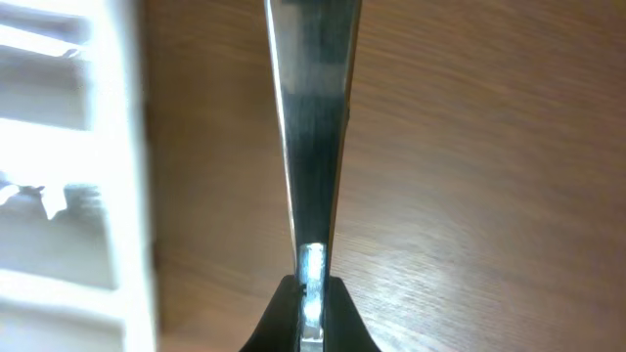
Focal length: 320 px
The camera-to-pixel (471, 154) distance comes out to 7 inches.
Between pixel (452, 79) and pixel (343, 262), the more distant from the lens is pixel (343, 262).
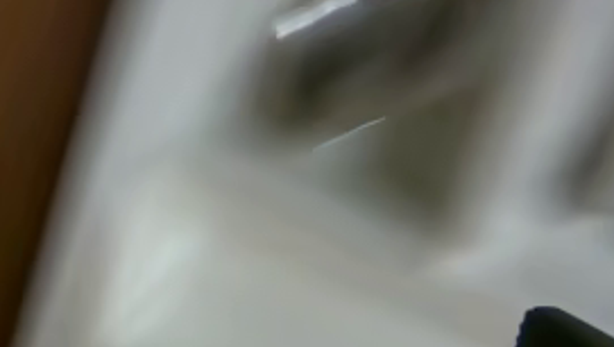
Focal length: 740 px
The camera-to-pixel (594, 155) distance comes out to 10 inches.
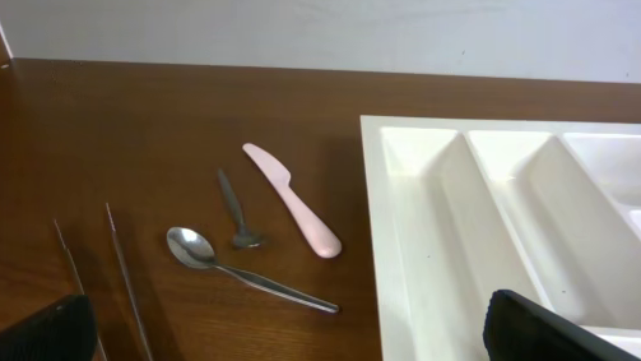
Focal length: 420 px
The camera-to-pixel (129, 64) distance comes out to 24 inches.
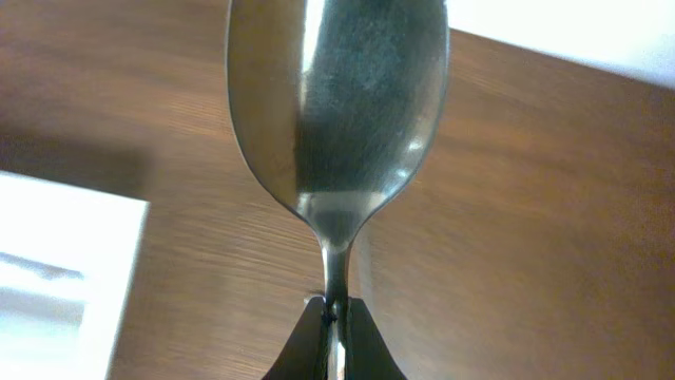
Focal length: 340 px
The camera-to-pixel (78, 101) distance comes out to 11 inches.
